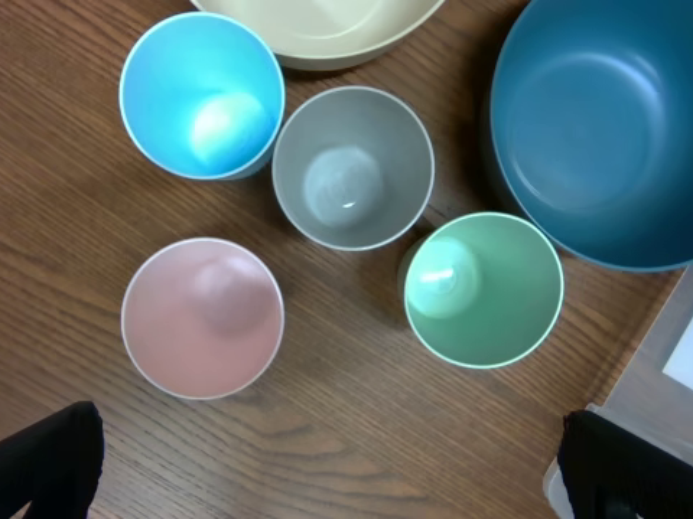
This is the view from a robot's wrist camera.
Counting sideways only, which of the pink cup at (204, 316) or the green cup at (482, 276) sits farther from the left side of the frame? the green cup
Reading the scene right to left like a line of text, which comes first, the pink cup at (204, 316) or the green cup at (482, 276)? the green cup
